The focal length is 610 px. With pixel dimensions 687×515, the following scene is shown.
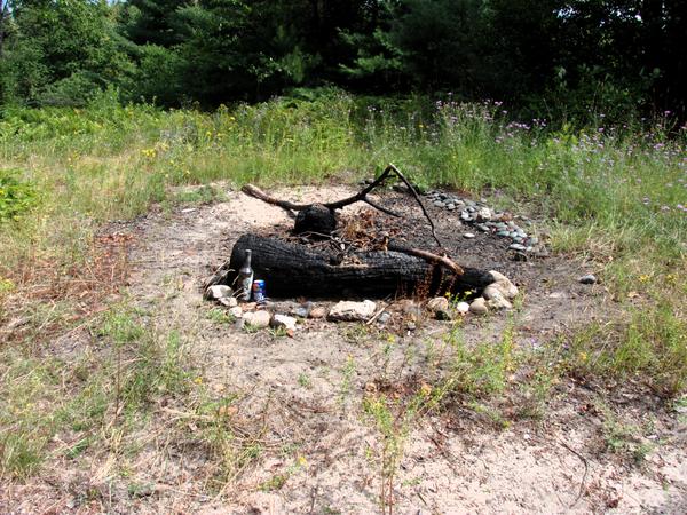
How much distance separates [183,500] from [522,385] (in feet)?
5.55

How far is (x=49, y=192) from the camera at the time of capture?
5.45 meters

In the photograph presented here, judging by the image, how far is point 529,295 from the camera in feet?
13.1

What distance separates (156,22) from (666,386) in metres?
21.1

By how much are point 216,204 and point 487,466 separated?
152 inches

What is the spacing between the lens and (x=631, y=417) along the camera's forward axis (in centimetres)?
292

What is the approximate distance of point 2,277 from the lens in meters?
3.80

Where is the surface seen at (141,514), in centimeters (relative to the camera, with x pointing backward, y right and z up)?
(-227, -76, -96)

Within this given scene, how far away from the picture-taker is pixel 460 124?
6.97m

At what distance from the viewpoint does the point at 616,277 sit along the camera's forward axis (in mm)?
4066

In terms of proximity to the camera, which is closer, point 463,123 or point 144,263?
point 144,263

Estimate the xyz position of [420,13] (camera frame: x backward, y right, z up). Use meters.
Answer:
(-9.71, 1.24, 3.92)

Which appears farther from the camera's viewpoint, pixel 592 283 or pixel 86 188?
pixel 86 188

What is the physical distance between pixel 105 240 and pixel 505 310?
3.04m

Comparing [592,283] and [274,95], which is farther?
[274,95]

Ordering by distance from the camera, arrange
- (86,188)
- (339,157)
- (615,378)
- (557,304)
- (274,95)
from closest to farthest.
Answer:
(615,378)
(557,304)
(86,188)
(339,157)
(274,95)

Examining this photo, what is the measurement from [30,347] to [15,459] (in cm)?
95

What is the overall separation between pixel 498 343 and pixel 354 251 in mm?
1280

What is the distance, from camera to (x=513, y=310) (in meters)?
3.75

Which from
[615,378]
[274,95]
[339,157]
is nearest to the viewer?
[615,378]

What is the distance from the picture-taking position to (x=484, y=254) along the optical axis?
4648mm

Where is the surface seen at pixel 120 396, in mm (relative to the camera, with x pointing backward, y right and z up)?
(-2781, -1023, -639)

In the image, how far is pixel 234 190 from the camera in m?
6.02
